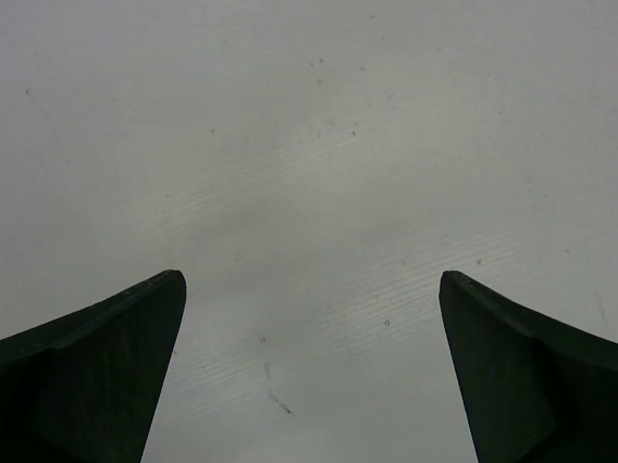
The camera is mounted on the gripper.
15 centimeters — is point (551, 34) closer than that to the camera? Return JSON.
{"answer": false}
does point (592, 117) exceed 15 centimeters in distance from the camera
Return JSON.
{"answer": true}
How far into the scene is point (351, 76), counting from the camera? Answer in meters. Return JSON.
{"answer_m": 0.312}
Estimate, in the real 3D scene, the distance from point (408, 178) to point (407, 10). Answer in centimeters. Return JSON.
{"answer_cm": 12.7}
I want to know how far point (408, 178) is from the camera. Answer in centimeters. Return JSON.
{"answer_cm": 31.6}
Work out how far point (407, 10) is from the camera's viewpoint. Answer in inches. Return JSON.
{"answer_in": 12.5}
